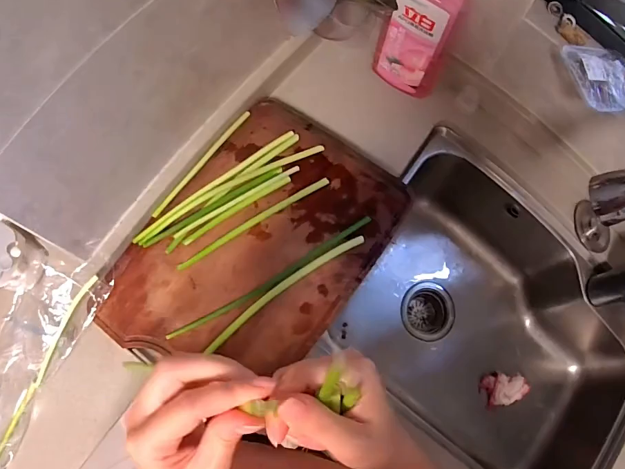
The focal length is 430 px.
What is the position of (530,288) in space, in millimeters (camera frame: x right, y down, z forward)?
(450, 91, 782)

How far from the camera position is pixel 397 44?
57.1cm

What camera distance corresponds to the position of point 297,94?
0.633 m

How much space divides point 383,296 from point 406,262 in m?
0.080

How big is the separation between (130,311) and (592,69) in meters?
0.687

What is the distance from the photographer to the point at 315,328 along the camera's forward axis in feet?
1.676

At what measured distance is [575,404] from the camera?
0.740m

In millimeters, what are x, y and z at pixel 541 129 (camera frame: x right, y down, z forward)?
(384, -185, 619)

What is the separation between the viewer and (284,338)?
50.2cm

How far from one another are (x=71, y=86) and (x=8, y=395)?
44.1 centimetres

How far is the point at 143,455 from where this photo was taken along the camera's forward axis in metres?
0.184

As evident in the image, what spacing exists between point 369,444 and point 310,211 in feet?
1.208

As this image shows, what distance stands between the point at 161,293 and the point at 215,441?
0.337 metres

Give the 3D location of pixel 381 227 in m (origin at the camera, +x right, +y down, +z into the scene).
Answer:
(0.089, -0.010, 0.546)

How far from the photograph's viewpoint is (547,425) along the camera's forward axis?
2.334ft

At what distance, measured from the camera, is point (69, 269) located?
45.8cm

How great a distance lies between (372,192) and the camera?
0.556 meters
